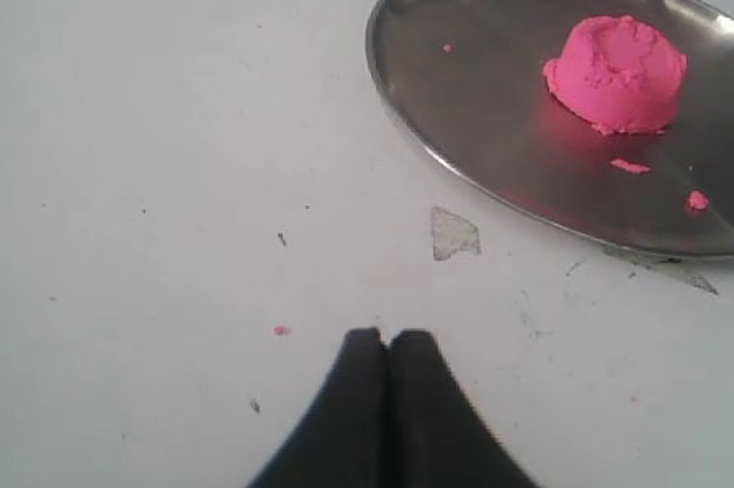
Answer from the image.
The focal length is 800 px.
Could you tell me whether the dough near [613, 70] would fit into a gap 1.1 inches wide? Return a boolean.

False

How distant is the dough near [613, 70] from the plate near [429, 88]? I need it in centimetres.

About 9.4 centimetres.

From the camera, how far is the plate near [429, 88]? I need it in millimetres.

About 413 millimetres.

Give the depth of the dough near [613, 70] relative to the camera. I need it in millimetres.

About 410 millimetres.

